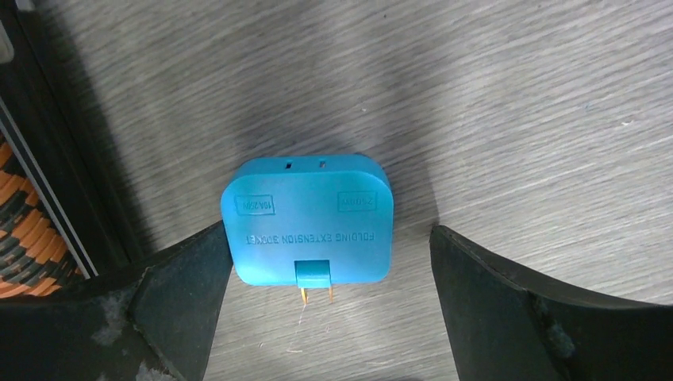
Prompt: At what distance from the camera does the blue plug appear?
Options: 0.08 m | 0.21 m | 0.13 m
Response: 0.13 m

